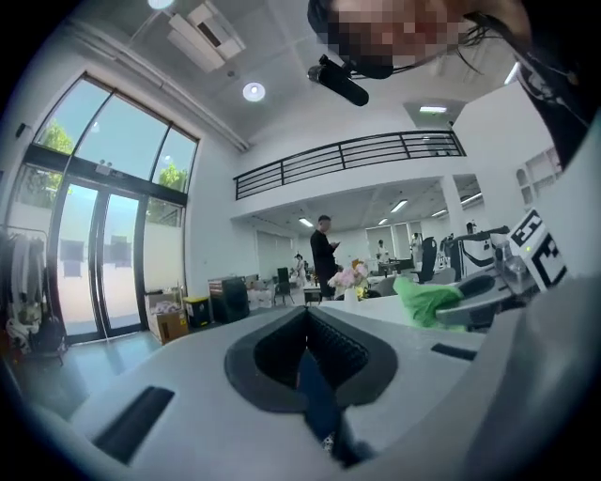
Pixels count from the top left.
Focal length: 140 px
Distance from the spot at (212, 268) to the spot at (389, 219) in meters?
Around 5.80 m.
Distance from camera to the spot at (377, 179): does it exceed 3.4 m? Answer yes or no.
No.
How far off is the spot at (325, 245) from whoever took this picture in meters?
Around 2.07 m.
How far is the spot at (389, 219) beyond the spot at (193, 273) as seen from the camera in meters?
Around 2.47 m.
